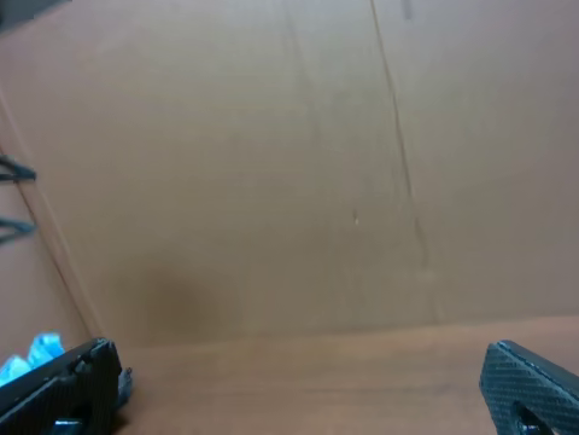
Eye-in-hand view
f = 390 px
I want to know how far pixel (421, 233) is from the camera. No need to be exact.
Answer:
The camera is 0.63 m from pixel (421, 233).
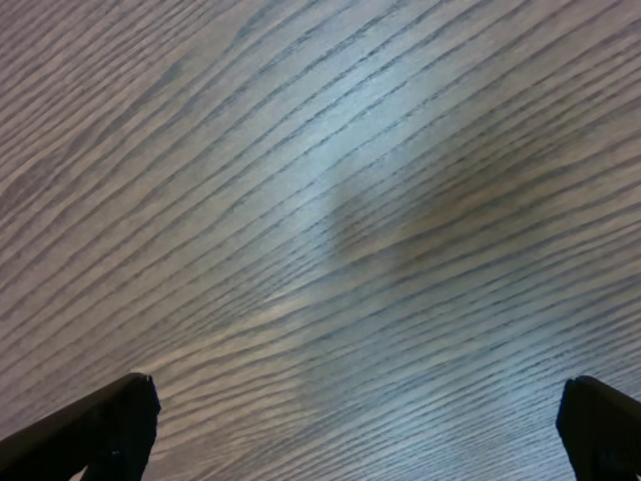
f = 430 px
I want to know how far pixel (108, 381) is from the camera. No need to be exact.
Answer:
The camera is 0.26 m from pixel (108, 381).
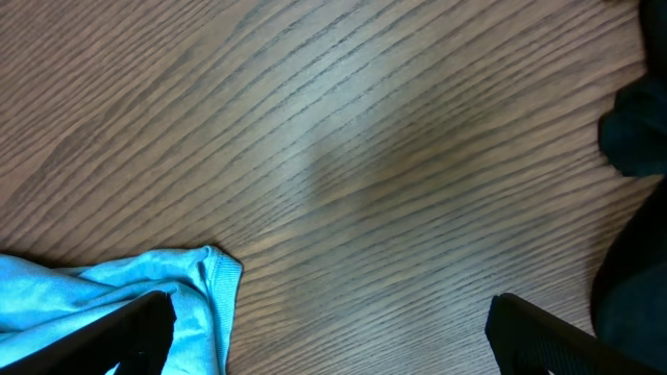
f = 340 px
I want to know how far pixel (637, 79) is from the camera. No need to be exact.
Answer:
The camera is 0.18 m from pixel (637, 79).
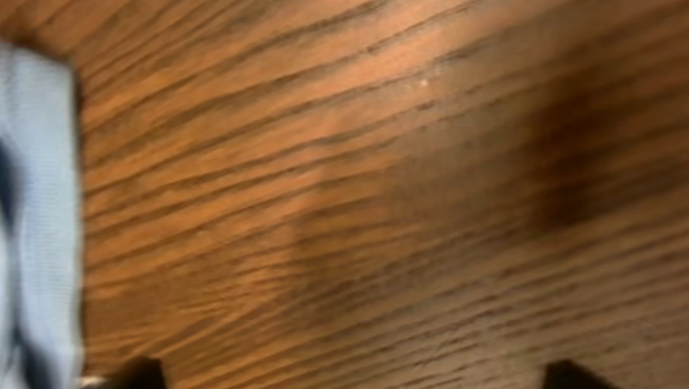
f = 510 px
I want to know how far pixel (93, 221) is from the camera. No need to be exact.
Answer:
The camera is 0.16 m from pixel (93, 221).
